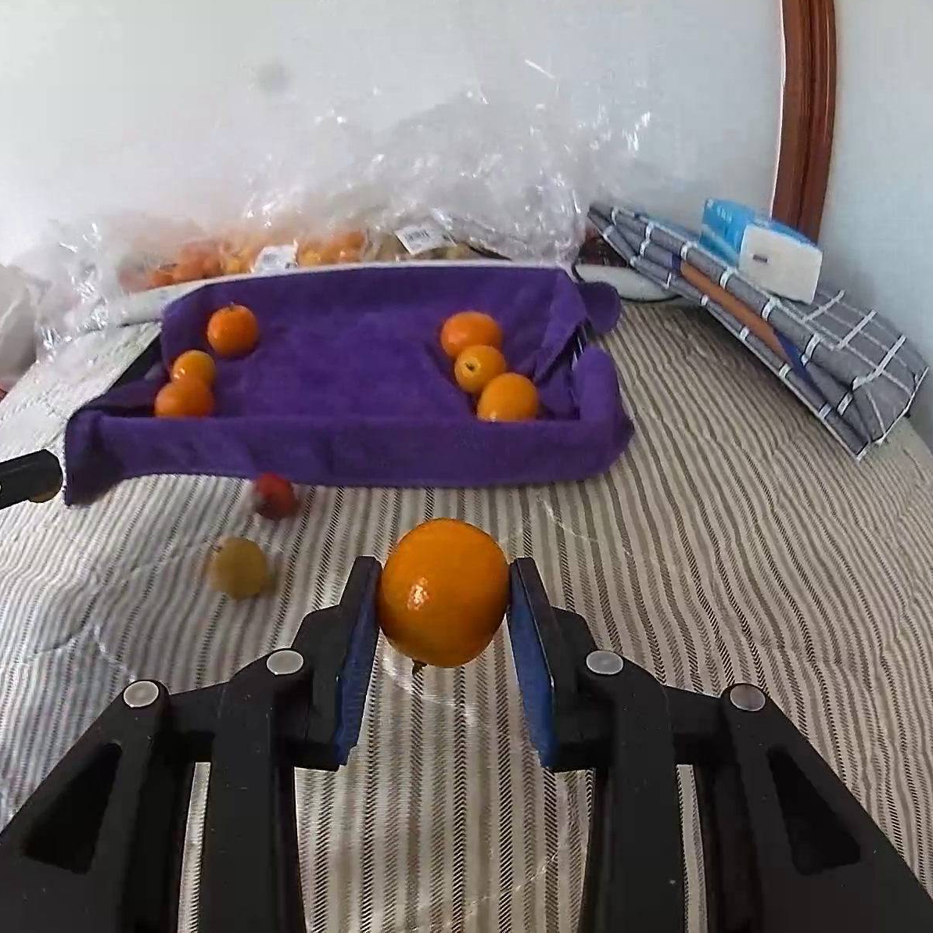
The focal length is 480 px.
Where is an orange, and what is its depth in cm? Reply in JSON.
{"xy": [441, 590], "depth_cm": 10.1}
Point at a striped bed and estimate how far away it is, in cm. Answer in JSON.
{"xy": [787, 582], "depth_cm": 18.8}
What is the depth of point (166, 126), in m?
0.425
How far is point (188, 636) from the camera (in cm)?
18.6
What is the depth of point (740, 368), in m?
0.324
